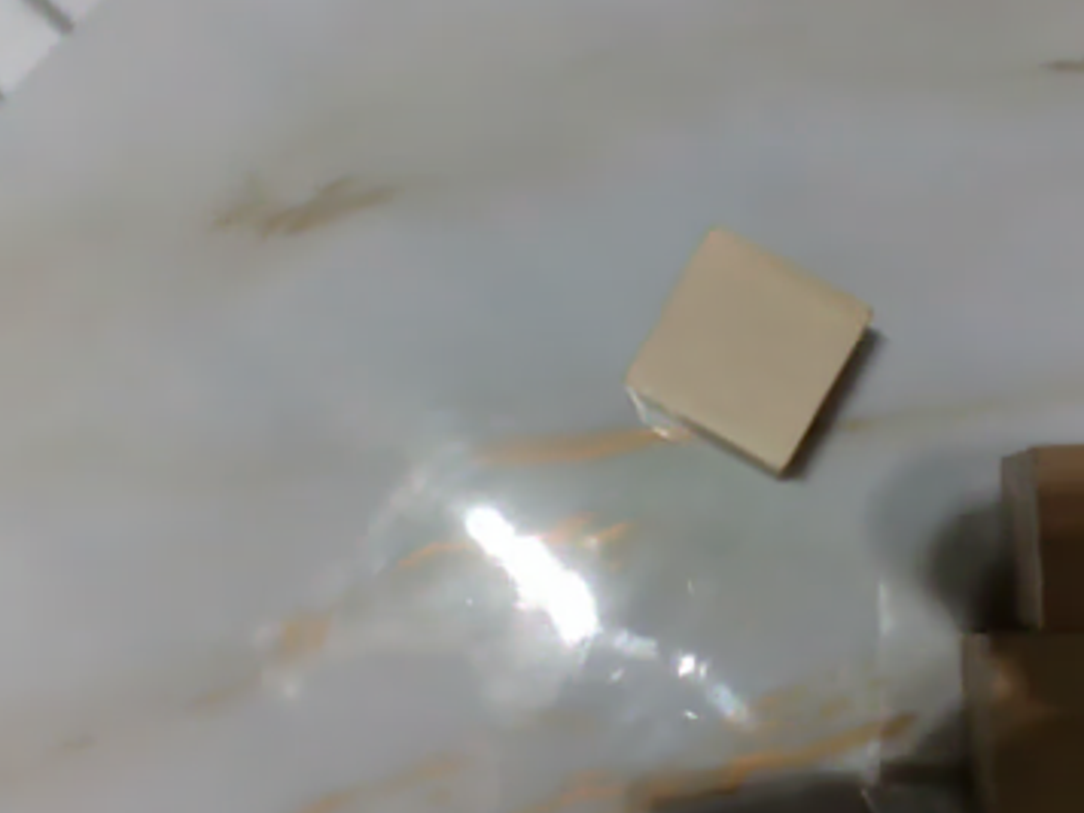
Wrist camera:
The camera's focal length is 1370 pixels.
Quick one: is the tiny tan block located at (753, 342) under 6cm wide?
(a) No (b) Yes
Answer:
(b) Yes
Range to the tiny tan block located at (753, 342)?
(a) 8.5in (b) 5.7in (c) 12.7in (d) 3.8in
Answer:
(a) 8.5in
